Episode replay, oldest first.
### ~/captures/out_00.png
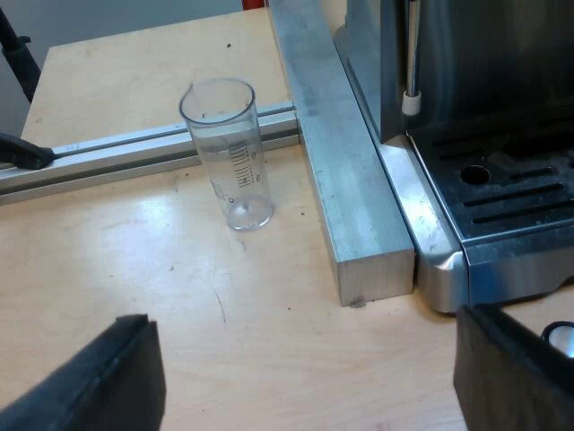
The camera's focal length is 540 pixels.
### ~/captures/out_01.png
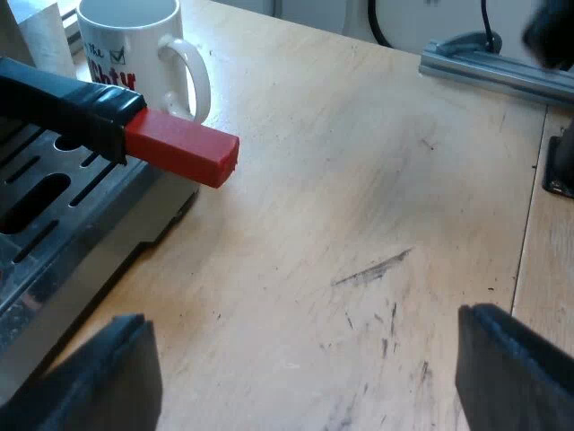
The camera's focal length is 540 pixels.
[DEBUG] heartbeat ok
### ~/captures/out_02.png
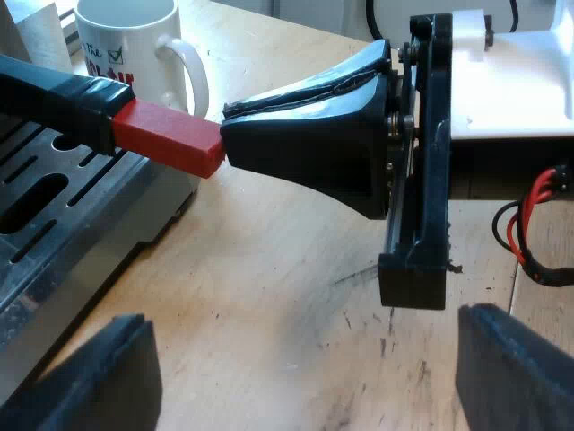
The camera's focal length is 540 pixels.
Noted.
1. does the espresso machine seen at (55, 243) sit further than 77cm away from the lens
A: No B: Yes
A
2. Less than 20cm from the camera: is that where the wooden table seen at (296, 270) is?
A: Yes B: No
B
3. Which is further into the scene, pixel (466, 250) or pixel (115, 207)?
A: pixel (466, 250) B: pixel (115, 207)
A
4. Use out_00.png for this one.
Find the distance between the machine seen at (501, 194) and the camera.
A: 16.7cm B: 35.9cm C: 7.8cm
B
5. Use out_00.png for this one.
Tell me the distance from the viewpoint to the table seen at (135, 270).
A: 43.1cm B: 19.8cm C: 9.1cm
A
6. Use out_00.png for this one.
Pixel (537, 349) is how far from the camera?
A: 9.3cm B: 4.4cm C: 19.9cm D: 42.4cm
A
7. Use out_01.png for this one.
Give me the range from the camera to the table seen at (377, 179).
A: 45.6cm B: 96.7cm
A
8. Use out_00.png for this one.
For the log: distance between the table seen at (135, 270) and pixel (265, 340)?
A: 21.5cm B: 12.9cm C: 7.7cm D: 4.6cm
B
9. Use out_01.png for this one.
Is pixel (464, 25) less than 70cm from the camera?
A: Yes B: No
B
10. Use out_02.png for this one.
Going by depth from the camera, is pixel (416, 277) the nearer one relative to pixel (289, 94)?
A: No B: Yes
B
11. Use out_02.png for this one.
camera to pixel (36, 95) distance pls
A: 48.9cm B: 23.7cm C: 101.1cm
B
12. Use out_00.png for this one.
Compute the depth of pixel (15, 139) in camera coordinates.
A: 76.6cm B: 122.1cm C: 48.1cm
C
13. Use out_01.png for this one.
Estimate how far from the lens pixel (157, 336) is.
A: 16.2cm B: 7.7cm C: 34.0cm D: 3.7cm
C
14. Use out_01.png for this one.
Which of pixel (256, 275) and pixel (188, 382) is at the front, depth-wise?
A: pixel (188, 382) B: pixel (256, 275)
A
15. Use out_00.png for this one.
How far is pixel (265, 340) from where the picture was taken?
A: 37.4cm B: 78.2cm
A
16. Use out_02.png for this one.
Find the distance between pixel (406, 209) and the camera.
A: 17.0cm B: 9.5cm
A
